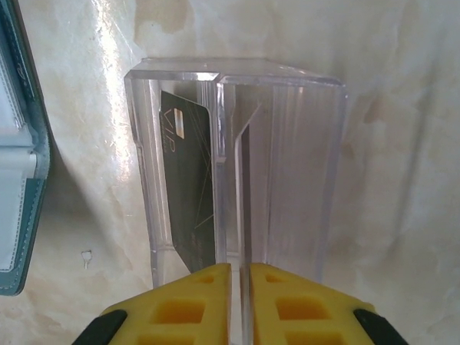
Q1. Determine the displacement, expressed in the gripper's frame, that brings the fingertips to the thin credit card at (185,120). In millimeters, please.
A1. Shift 21 mm to the left, 37 mm up and 42 mm forward.

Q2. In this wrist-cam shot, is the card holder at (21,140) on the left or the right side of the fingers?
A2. Confirmed: left.

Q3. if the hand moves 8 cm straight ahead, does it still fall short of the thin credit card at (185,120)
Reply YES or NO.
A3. NO

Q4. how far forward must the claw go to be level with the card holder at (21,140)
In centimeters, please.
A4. Approx. 7.6 cm.

